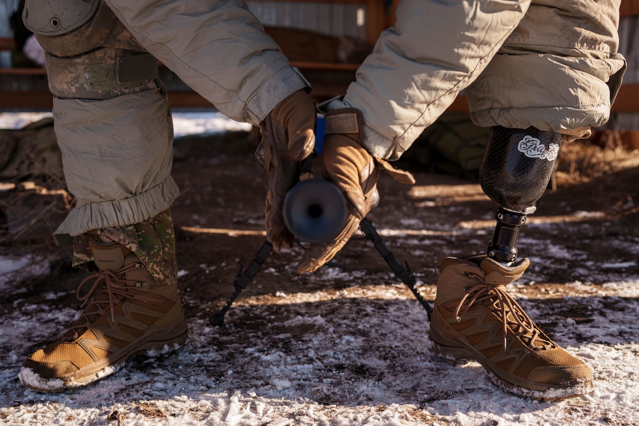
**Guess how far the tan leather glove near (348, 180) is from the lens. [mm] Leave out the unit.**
1081

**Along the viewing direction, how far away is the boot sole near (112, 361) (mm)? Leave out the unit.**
1216

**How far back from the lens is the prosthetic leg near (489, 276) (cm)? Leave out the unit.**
122.0

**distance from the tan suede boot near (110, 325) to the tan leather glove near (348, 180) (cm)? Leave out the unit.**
44.9

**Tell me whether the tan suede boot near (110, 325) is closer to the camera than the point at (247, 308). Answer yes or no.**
yes

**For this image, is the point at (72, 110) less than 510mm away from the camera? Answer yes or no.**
no

